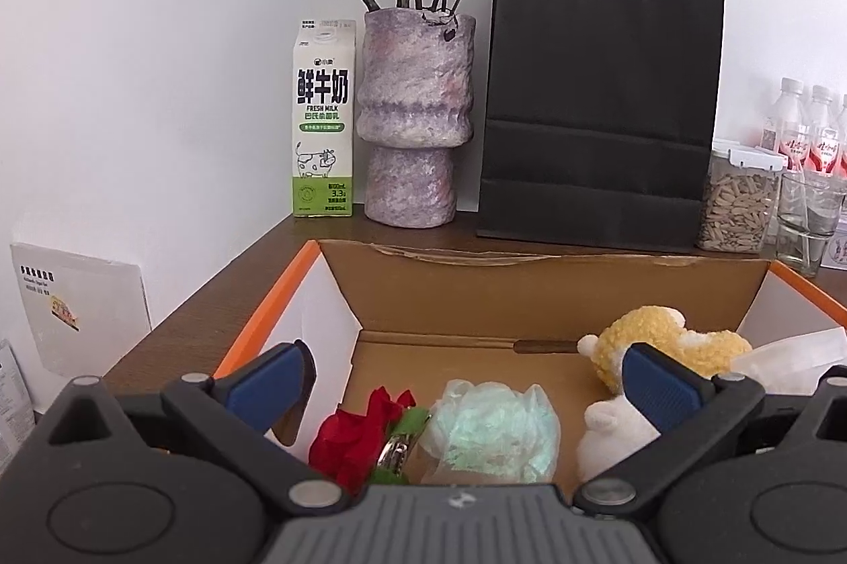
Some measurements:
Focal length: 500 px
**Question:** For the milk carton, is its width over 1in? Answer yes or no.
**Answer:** yes

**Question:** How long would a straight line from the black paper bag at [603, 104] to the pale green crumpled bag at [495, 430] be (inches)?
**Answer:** approx. 16.1in

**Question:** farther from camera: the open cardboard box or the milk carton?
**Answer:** the milk carton

